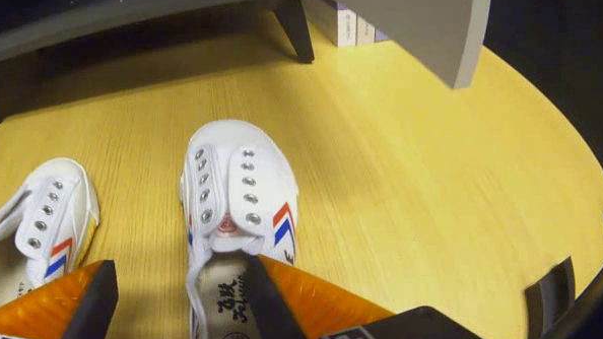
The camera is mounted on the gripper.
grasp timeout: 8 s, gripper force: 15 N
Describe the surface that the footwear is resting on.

It is a smooth, yellowish surface with a light wood grain.

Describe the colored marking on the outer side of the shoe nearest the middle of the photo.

It has slanted red and blue stripes on white.

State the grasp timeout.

The grasp timeout is 8 s.

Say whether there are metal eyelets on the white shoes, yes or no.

Yes, there are.

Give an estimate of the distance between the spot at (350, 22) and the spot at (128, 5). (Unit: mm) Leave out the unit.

305

